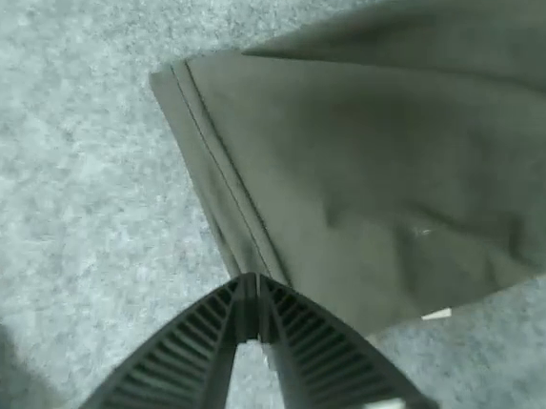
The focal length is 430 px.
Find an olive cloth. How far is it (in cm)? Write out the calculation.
Position in the image: (386, 157)
Opposite edges: (362, 10), (450, 306)
Span in the image = sqrt((450 - 362)^2 + (306 - 10)^2) = 309 px
Actual span ≈ 14.7 cm
Distance from the camera = focal length * actual span / span in the image = 430 * 14.7 / 309 = 20.5 cm
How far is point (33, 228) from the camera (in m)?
0.225
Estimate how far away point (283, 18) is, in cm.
21.1
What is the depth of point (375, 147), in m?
0.205
